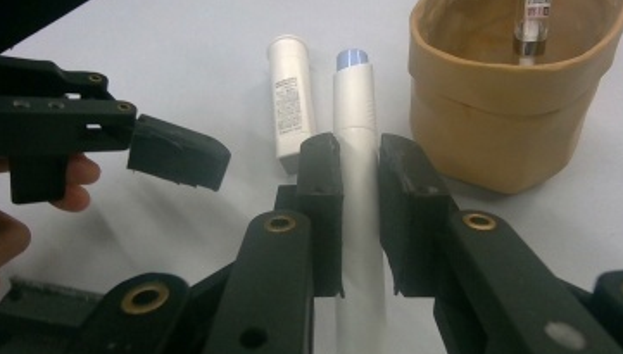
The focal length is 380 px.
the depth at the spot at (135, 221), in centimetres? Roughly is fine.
It's roughly 21 cm from the lens.
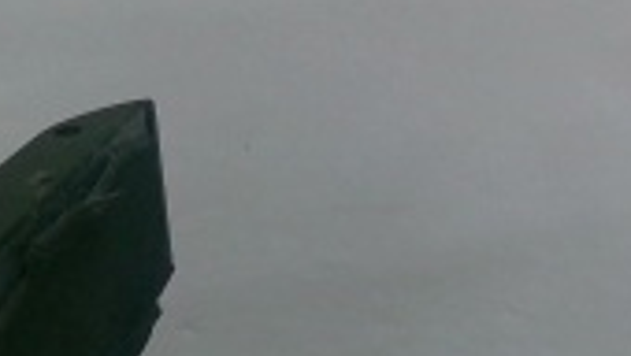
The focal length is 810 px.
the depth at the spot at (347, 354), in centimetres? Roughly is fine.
It's roughly 14 cm from the lens.
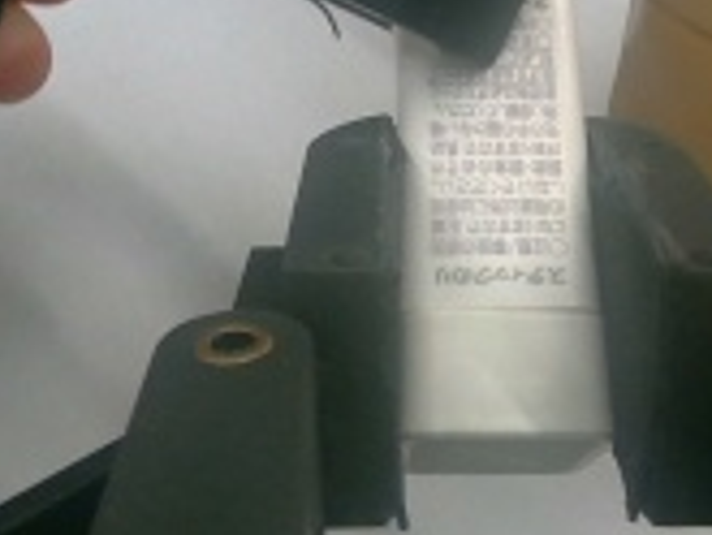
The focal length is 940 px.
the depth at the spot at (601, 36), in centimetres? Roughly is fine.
It's roughly 24 cm from the lens.
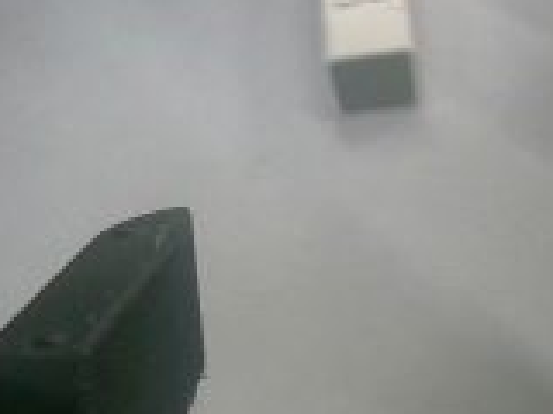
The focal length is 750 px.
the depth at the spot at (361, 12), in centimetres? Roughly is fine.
It's roughly 16 cm from the lens.
